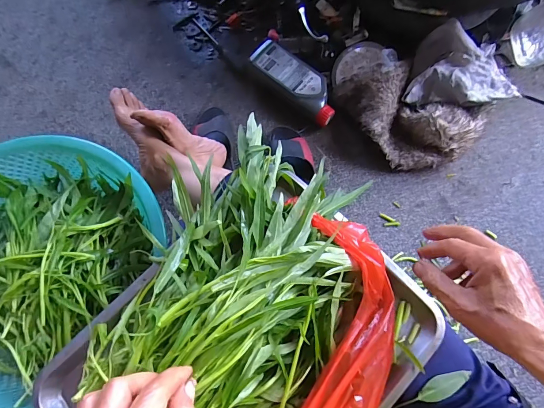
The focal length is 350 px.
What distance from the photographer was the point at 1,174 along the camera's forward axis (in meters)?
0.49

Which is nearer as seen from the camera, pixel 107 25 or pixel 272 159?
pixel 272 159

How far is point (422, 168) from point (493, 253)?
0.48 m

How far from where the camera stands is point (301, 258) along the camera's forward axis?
332 millimetres

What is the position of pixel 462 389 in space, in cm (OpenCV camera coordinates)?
(20.5, 20.0, 37.3)

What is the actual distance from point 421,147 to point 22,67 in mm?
993

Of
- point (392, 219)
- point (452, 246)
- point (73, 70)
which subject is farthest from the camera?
point (73, 70)

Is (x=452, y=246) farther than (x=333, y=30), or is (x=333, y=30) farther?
(x=333, y=30)

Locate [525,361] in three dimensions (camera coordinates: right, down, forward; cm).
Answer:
(19.7, 12.2, 26.9)

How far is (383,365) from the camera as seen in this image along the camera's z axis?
1.079ft

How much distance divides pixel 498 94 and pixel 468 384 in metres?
0.58

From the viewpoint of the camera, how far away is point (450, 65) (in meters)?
0.70

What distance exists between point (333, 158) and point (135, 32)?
61.3 centimetres

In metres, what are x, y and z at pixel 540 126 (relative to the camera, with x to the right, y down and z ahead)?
(0.585, -0.170, 0.756)

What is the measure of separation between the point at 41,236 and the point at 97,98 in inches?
19.74

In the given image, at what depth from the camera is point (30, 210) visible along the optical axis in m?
0.48

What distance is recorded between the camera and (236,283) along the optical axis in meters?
0.33

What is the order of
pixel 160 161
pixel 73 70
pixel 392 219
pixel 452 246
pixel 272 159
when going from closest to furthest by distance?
1. pixel 452 246
2. pixel 272 159
3. pixel 160 161
4. pixel 392 219
5. pixel 73 70

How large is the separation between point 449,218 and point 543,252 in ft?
0.62

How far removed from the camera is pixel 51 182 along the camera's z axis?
1.744 feet

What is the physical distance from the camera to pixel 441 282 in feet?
1.04

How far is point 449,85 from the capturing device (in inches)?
27.47
